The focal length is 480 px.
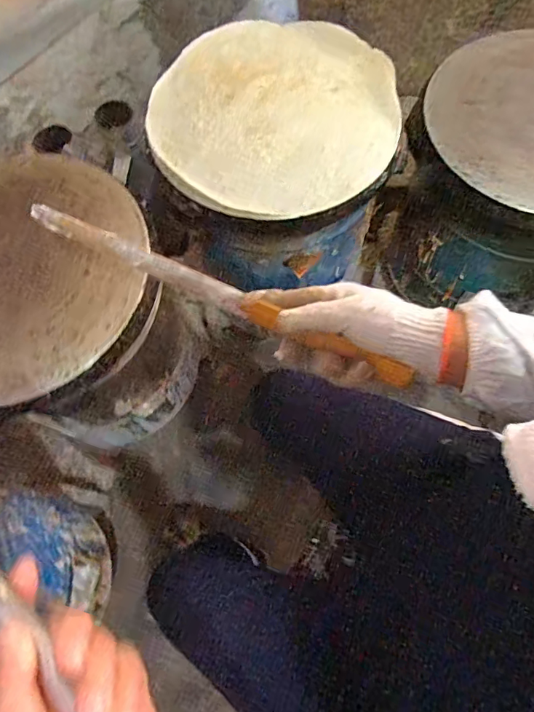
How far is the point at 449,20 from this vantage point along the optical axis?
3.715ft

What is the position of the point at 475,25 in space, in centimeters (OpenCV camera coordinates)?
(48.9, -77.4, 111.5)

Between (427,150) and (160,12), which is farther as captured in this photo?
(160,12)

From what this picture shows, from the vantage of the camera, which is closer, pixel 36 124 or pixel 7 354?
pixel 7 354

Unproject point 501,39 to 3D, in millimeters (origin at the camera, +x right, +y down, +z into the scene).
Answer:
(402, -541, 814)

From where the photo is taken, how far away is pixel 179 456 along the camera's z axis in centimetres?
124.3

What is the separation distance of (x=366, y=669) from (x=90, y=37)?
4.638ft

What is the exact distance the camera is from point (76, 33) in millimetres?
1126

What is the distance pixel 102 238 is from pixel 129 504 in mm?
879

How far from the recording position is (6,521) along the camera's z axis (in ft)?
2.19

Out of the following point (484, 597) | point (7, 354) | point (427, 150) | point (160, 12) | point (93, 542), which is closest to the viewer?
point (7, 354)

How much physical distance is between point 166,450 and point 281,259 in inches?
26.11

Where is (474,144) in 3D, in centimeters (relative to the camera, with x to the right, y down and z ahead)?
(32.0, -32.5, 73.1)

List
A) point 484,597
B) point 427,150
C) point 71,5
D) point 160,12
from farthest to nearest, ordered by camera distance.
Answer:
1. point 160,12
2. point 71,5
3. point 427,150
4. point 484,597

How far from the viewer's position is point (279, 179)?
2.278ft

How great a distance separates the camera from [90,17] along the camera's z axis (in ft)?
3.65

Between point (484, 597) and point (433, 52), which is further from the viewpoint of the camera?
point (433, 52)

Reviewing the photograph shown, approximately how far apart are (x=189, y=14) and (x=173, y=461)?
46.31 inches

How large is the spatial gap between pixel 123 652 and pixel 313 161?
2.157 ft

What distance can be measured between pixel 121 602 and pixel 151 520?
0.18 meters

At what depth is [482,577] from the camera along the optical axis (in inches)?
28.35

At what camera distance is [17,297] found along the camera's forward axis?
634 millimetres

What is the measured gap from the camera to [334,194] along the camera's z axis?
0.69 metres
